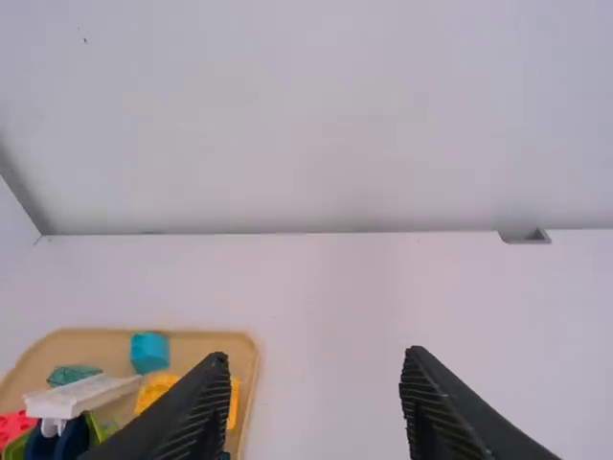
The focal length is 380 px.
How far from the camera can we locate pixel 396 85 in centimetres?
45.8

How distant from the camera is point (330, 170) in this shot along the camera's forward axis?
1.758ft

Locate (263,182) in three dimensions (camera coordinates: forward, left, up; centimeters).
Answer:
(55.5, 7.5, 7.6)

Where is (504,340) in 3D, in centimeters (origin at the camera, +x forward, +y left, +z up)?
(40.6, -20.7, -11.7)

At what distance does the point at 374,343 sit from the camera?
41.5cm

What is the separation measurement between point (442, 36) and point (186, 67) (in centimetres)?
30.7

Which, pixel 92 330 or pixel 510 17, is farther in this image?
pixel 92 330

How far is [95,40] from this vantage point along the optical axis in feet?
1.462

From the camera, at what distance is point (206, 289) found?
1.620 feet

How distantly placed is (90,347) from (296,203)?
0.326 meters

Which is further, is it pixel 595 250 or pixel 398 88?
pixel 595 250

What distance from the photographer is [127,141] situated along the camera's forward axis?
0.527 meters

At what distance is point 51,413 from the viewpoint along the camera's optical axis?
28.8 centimetres

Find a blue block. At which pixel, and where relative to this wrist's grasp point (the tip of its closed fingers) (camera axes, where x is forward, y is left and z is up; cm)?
[149,354], offset (29.4, 17.3, -9.1)

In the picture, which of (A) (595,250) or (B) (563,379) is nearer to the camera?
(B) (563,379)

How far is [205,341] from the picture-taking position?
426 millimetres

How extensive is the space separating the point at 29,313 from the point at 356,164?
475 mm

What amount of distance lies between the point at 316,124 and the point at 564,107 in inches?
12.23
